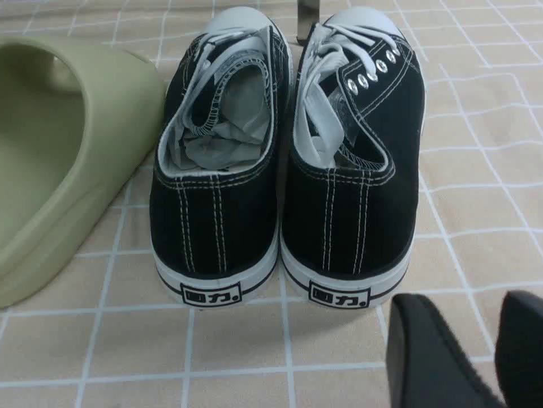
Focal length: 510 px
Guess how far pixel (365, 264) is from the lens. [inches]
9.3

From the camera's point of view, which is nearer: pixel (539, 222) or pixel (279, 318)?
pixel (279, 318)

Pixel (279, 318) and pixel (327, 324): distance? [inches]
1.0

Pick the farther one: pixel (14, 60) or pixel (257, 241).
pixel (14, 60)

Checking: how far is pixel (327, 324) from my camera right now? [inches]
10.4

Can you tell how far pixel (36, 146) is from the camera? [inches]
13.9

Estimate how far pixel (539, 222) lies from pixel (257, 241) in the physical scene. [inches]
7.1

